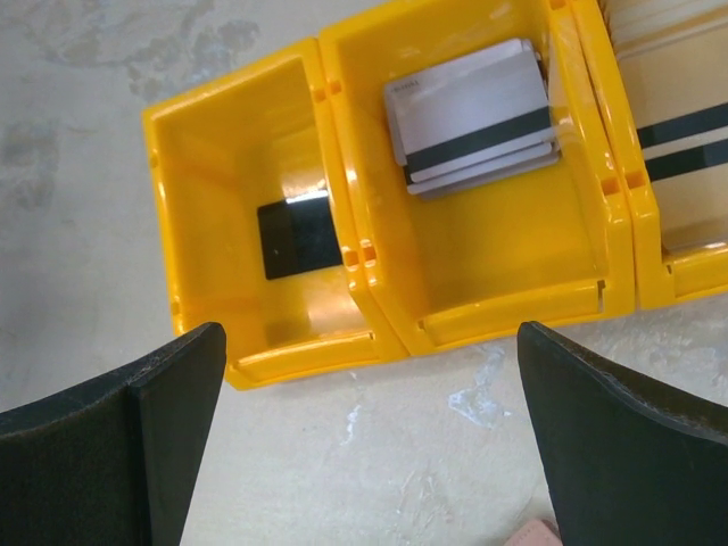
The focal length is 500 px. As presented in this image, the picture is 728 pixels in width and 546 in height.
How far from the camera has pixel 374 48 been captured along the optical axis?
0.271 m

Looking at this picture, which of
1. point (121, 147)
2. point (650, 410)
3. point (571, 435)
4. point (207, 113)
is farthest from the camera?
point (121, 147)

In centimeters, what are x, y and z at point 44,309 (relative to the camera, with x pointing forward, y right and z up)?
(43.3, -27.8, -3.2)

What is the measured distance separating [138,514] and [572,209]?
10.32 inches

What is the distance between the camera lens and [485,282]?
11.70 inches

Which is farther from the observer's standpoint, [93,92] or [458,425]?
[93,92]

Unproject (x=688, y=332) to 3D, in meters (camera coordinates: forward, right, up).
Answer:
(0.258, 0.174, -0.032)

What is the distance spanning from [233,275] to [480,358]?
0.168 m

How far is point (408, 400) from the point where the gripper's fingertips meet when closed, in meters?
0.176

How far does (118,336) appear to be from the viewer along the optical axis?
15.77 inches

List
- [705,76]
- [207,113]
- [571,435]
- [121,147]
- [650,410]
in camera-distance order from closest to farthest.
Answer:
1. [650,410]
2. [571,435]
3. [705,76]
4. [207,113]
5. [121,147]

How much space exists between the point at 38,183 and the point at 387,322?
370 mm

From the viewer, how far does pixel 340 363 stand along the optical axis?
0.963 feet

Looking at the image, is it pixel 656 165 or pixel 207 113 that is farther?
pixel 207 113

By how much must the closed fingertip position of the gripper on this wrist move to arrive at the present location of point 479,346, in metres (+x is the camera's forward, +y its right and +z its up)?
(0.148, 0.068, -0.027)

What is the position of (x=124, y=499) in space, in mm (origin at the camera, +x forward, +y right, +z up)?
(91, -44, -42)

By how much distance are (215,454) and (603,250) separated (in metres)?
0.295

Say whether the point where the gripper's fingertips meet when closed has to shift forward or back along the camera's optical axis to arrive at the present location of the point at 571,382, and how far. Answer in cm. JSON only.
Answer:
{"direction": "back", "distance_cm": 4.1}

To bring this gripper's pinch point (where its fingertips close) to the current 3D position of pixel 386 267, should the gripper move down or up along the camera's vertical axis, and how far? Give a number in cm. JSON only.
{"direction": "up", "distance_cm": 2.0}

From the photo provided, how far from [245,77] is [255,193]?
95mm

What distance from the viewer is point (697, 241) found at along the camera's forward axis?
0.252 m

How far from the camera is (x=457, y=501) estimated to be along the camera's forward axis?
0.297 metres

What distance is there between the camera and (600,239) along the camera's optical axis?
23.5cm

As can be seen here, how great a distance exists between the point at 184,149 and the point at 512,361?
0.240 meters

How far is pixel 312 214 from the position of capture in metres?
0.339

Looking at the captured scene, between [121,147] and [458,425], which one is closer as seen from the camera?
[458,425]

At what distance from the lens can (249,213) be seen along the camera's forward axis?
356 mm
